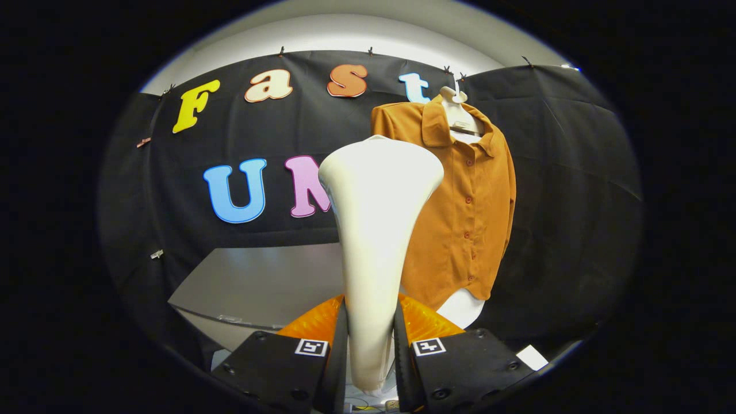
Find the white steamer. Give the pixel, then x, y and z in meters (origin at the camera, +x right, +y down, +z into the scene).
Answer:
(376,230), at (0.002, 0.011, 0.111)

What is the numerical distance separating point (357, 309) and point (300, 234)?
806 millimetres

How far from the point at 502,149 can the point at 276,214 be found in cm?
91.1

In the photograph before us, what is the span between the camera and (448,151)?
369 mm

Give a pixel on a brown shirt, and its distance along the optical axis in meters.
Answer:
[466,213], 0.420 meters

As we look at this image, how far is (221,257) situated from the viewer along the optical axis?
0.40m

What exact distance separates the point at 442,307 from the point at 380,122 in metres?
0.56

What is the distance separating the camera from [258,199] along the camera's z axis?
73.0cm

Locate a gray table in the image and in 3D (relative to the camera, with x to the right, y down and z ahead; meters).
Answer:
(259, 288), at (-0.247, 0.184, 0.326)

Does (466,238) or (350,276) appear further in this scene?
(466,238)

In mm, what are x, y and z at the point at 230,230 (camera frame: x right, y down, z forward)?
(-677, 86, 709)

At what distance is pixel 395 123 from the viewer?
1.109 feet

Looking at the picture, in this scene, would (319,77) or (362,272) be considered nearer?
(362,272)

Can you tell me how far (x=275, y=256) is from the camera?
442 millimetres

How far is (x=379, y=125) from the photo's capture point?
344mm

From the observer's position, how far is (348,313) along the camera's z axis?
0.357 feet

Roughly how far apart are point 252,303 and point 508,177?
28.69 inches

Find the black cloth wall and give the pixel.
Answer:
(575, 202)

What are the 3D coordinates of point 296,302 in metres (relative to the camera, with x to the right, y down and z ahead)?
(-0.146, 0.194, 0.306)

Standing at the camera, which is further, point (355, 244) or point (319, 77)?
point (319, 77)

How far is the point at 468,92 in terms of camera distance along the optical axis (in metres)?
0.92
